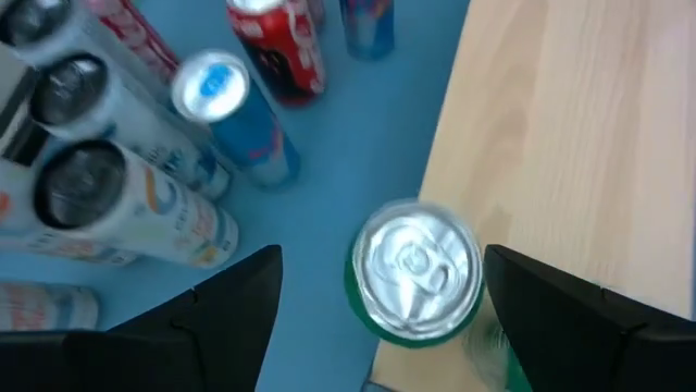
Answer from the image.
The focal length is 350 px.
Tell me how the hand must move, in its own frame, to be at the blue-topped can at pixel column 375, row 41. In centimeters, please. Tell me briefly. It's 1.4 cm right, 8.2 cm up and 29.5 cm forward.
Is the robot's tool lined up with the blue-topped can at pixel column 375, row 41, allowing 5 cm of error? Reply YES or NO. NO.
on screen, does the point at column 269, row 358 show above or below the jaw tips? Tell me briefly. The point at column 269, row 358 appears below the jaw tips in the picture.
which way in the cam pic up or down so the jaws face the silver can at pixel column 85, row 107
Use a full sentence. In the camera picture, the vertical way to aim at the silver can at pixel column 85, row 107 is up.
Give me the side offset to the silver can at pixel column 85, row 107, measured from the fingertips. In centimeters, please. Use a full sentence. The side-to-side move that centers the gripper on the silver can at pixel column 85, row 107 is 16.4 cm left.
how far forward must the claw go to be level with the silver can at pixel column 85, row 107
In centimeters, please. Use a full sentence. The forward distance from the fingertips along the gripper's pointing direction to the silver can at pixel column 85, row 107 is 10.9 cm.
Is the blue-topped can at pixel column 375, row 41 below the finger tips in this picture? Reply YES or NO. NO.
